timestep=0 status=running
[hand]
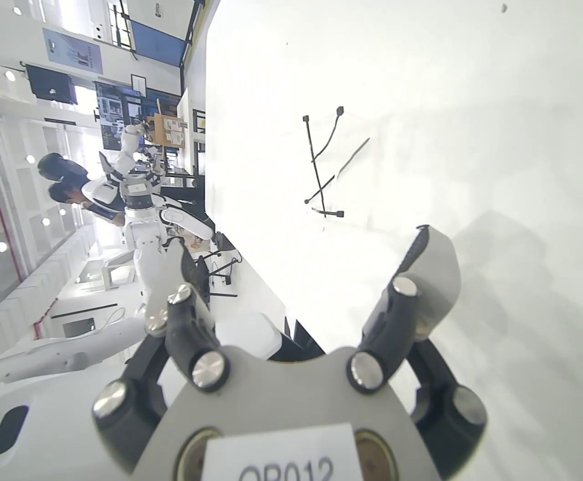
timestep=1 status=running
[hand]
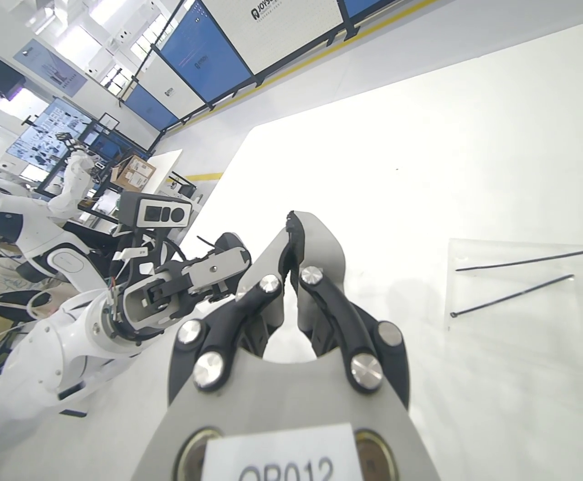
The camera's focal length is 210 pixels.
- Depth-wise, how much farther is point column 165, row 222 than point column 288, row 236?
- 4.9 inches
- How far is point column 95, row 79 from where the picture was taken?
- 136.3 inches
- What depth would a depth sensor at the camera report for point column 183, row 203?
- 9.9 inches
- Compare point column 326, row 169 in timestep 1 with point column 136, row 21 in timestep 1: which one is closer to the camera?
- Point column 326, row 169 in timestep 1
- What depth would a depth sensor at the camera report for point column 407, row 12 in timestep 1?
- 64.5 inches
